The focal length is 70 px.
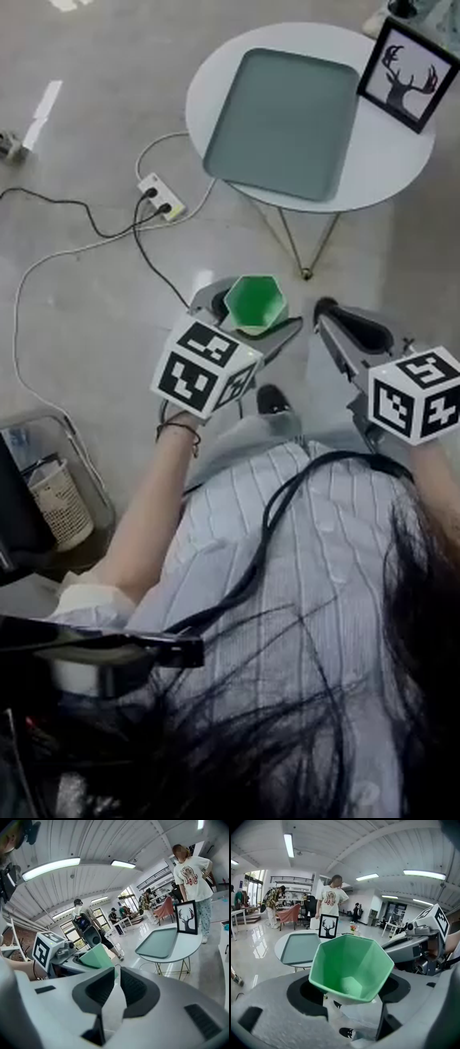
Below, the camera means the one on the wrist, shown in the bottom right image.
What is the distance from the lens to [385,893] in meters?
4.080

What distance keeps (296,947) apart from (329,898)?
38.02 inches

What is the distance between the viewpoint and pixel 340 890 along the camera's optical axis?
107.8 cm

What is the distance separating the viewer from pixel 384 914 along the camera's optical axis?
17.543ft

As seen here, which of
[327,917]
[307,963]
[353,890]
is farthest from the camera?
[353,890]

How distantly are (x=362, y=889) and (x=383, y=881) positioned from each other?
197.8 centimetres

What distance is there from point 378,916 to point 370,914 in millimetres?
1011

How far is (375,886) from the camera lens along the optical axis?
11.803ft

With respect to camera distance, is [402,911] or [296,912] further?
[402,911]

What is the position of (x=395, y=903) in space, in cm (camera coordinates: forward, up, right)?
(454.9, 261.9, 422.4)

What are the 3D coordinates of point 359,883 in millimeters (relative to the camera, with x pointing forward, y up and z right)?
(3780, 3412, 861)

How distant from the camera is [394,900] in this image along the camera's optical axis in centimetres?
445.4

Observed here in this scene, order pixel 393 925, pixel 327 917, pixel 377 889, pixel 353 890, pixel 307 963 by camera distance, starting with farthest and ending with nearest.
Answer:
1. pixel 353 890
2. pixel 377 889
3. pixel 393 925
4. pixel 327 917
5. pixel 307 963

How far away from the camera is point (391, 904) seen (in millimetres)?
4817

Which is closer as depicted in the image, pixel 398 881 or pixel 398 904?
pixel 398 881

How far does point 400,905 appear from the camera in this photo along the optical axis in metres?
4.323

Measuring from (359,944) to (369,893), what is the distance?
17.322 feet

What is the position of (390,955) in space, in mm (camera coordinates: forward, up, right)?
(103, -38, 80)

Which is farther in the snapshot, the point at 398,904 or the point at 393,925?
the point at 398,904

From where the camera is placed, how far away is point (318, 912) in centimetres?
117.7

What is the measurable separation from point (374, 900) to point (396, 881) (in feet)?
6.914

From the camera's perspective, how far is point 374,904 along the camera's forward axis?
442.9 centimetres

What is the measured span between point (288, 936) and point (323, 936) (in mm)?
287
